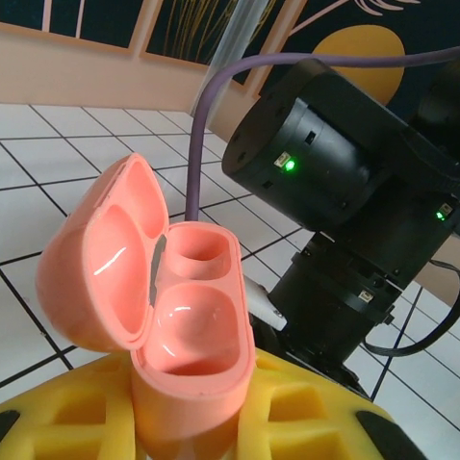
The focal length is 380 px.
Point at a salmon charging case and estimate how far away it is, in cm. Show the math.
Pixel: (132, 282)
Opposite edges: (82, 199), (239, 407)
Span in the image = √((239 - 82)² + (407 - 199)²) = 261 px
Real span ≈ 4.6 cm
Depth = focal length · real span / span in the image = 380 · 4.6 / 261 = 6.7 cm
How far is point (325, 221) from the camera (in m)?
0.191
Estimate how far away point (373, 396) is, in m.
0.382
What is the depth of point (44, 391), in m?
0.069
